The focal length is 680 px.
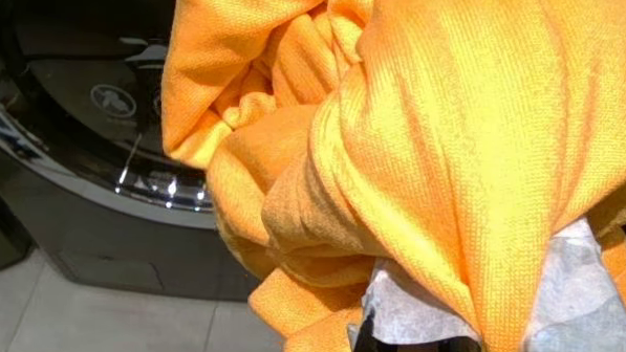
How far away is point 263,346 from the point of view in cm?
123.3

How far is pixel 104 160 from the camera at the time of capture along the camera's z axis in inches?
36.72

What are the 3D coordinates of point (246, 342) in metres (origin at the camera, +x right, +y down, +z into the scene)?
(-0.112, 0.292, 1.240)

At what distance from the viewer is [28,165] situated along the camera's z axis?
95.5 centimetres

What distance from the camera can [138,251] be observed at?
114.2 cm

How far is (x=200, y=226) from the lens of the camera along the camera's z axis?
1.018 m

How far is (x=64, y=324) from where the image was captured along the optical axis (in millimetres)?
1269

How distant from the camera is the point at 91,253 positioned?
1.175m

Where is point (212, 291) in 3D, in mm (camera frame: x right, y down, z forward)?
(-171, 202, 1243)

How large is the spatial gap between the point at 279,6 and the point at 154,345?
3.709 ft

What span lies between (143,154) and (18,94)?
6.08 inches

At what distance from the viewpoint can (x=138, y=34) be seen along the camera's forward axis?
0.748m

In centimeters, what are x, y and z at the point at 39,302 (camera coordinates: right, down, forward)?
(-47.5, 22.3, 129.4)

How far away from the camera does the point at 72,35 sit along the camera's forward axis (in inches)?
29.97

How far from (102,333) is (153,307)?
9.3 centimetres

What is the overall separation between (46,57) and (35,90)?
0.219 feet
